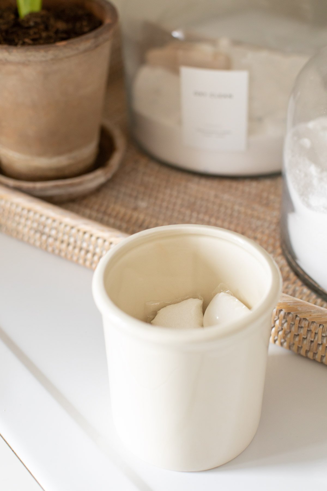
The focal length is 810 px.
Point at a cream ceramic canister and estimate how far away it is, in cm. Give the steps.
Pixel: (185, 366)
Edge pixels: (185, 225), (187, 470)
Size in the image = √((187 - 185)² + (470 - 225)²) = 245 px
Actual size ≈ 16.0 cm
Distance = focal length × actual size / size in the image = 810 × 16.0 / 245 = 52.9 cm
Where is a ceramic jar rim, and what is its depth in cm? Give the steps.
Pixel: (195, 333)
Edge pixels: (93, 293), (280, 286)
Size in the image = √((280 - 93)² + (293 - 286)²) = 187 px
Actual size ≈ 11.6 cm
Distance = focal length × actual size / size in the image = 810 × 11.6 / 187 = 50.2 cm
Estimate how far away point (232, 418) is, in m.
0.531
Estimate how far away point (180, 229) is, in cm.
56.4
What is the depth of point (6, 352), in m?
0.648
